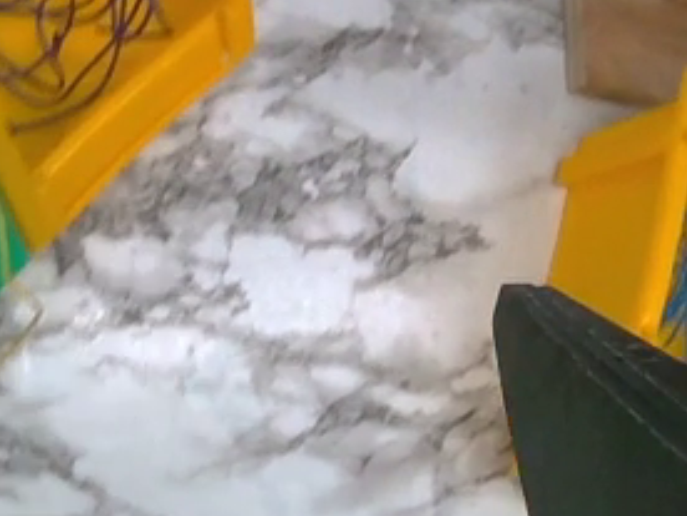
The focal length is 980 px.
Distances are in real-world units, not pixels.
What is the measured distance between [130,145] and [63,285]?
0.193 feet

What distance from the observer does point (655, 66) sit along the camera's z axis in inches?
19.66

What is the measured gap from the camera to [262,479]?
0.38 meters

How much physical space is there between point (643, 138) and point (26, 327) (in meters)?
0.27

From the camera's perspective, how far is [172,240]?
1.228ft

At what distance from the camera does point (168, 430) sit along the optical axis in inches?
14.30

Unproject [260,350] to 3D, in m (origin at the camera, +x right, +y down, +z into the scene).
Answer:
(-0.033, 0.036, 0.386)

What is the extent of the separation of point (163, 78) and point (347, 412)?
0.506ft

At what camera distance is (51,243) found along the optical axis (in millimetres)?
352

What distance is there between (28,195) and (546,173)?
0.26 metres

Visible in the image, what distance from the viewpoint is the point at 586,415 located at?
12.4 centimetres

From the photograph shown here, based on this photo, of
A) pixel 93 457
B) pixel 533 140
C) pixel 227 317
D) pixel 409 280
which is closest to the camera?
pixel 93 457

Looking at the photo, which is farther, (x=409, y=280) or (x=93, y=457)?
(x=409, y=280)

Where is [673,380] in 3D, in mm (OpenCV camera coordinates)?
(35, 13, 108)

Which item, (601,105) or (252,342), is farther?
(601,105)

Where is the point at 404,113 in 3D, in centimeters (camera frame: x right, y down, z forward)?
(2.6, -6.5, 43.6)

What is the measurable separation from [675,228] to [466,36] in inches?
5.29

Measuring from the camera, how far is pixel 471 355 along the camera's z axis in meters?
0.43

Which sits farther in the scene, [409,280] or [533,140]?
[533,140]

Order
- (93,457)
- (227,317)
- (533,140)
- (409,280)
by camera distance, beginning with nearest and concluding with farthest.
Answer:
(93,457) → (227,317) → (409,280) → (533,140)

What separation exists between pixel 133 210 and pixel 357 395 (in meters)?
0.12

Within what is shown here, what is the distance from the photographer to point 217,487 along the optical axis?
1.213 feet

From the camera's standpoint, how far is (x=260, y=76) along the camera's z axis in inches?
15.87
